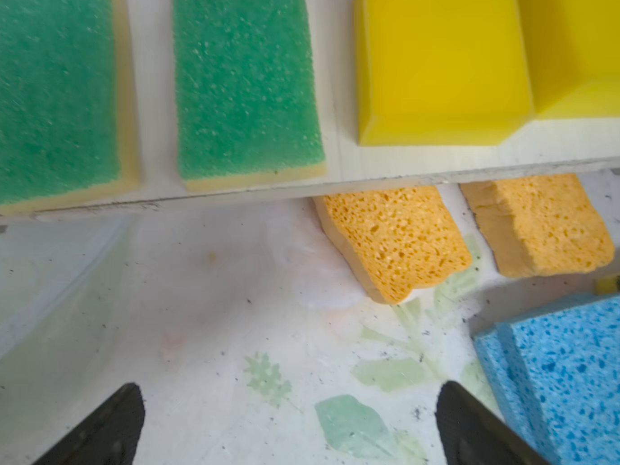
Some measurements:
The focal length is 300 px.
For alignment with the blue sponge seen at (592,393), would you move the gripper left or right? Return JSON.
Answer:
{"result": "right"}
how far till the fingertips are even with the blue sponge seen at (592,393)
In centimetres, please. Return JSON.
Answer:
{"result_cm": 4.4}
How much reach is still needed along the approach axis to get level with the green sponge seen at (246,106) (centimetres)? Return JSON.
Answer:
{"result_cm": 8.7}
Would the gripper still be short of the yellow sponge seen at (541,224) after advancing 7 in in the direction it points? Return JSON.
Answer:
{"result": false}
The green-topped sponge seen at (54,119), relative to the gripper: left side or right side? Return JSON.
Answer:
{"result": "left"}
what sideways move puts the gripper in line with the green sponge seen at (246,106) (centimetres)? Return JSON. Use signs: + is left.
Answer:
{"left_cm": 1.9}
